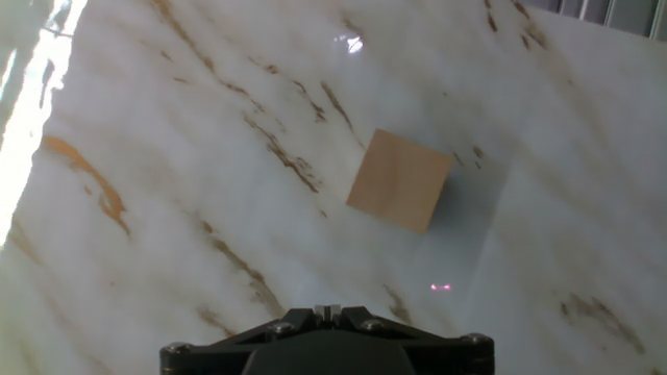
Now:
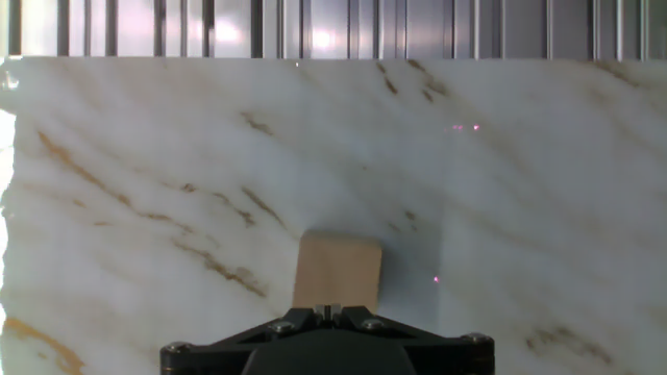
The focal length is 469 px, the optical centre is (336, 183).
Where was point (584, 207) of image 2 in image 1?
[651, 189]
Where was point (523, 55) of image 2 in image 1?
[626, 29]
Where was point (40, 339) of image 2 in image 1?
[90, 173]
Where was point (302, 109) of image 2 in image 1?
[400, 23]
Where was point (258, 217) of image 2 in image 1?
[330, 115]
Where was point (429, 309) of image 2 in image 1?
[473, 248]
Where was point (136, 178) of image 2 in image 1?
[224, 46]
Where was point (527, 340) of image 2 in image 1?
[563, 304]
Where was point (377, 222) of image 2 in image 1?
[444, 150]
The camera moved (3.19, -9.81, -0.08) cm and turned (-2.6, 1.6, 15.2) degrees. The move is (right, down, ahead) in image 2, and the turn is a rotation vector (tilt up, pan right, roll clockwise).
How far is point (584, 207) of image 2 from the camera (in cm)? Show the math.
In image 1: (651, 189)
Lens distortion: small
With the camera's turn undone = (651, 189) rotated by (2.6, -1.6, -15.2) degrees = (622, 88)
Parallax in y = 88 - 207 = -119 px
Pixels from centre = 88 - 183 = -95 px
Depth = (focal length * move down - pixels from centre * move ahead) / parallax = (469 * (-9.81) - (-95) * (-0.08)) / (-119) = (-4600.89 - 7.6) / (-119) = -4608.49 / (-119) = 38.7 cm
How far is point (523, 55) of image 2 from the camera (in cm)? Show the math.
In image 1: (626, 29)
Lens distortion: small
With the camera's turn undone = (626, 29) rotated by (2.6, -1.6, -15.2) degrees = (561, -62)
Parallax in y = -62 - 55 = -117 px
Pixels from centre = -62 - 183 = -245 px
Depth = (focal length * move down - pixels from centre * move ahead) / parallax = (469 * (-9.81) - (-245) * (-0.08)) / (-117) = (-4600.89 - 19.6) / (-117) = -4620.49 / (-117) = 39.5 cm
